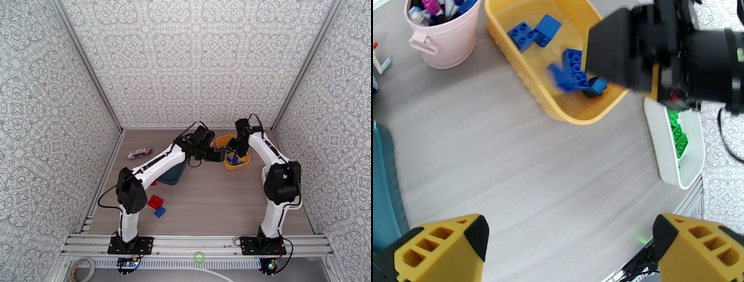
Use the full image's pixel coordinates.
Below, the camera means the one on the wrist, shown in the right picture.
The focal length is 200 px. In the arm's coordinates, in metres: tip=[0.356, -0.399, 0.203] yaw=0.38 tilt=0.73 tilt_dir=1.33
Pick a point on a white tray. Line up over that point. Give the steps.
White tray: at (670, 172)
Where the gripper would land: (502, 183)
Error right in the picture ≈ 0.322 m
Error up in the picture ≈ 0.002 m
Picture right, in the arm's axes = (cos(yaw), sin(yaw)) = (cos(0.38), sin(0.38)) = (0.929, 0.371)
Picture up, in the arm's axes = (-sin(yaw), cos(yaw)) = (-0.371, 0.929)
Move = error right × picture right + error up × picture up = 0.322 × (0.929, 0.371) + 0.002 × (-0.371, 0.929) = (0.298, 0.121) m
New position = tip + move = (0.356, -0.399) + (0.298, 0.121) = (0.654, -0.278) m
Distance to move = √(0.298² + 0.121²) = 0.322 m
Already lined up (within 0.02 m)? 0.322 ≥ 0.02, so no
